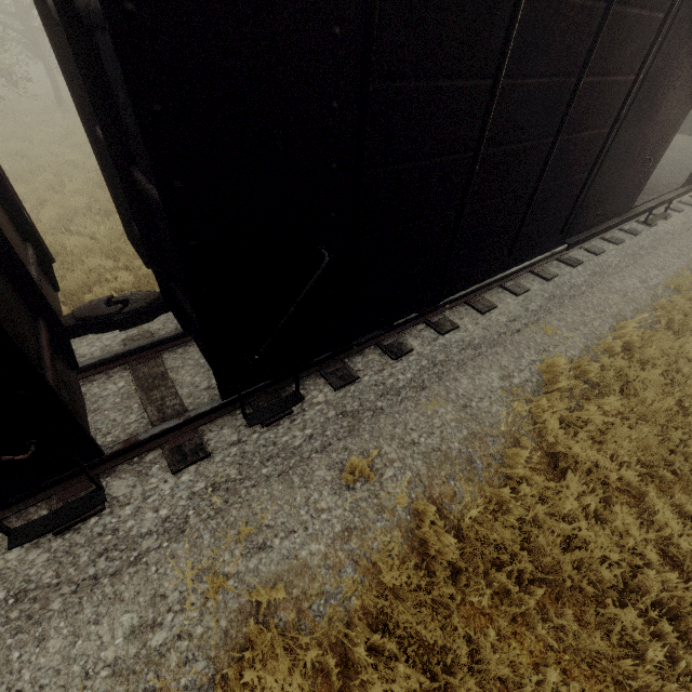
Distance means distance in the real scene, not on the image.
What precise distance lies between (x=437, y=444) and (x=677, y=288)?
725cm

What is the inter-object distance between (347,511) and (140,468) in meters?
2.25

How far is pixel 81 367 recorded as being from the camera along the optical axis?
14.5 ft

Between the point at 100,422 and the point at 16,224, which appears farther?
the point at 100,422

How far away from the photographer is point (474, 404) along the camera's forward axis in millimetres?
4730

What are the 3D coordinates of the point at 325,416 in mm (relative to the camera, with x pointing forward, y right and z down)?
(4316, -250, 884)

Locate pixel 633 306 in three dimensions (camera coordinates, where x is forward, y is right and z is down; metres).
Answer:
(6.76, 5.61, -0.77)

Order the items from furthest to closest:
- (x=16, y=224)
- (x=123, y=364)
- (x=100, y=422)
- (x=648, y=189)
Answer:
(x=648, y=189), (x=123, y=364), (x=100, y=422), (x=16, y=224)

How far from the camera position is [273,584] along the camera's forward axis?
314cm

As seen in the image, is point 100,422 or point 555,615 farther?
point 100,422

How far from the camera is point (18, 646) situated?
2.72m

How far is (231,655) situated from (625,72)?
6912 mm

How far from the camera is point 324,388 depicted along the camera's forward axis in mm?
4617

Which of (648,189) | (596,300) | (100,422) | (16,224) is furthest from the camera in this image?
(648,189)

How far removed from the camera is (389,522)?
367 centimetres

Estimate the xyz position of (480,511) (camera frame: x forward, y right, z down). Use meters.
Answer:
(4.09, 1.59, 1.96)

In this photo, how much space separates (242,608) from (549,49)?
5.43 meters

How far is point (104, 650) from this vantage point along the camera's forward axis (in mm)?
2727

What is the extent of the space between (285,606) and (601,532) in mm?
3115

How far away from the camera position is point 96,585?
3031 millimetres

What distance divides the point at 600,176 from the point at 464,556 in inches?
208

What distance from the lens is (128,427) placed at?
4.04 metres
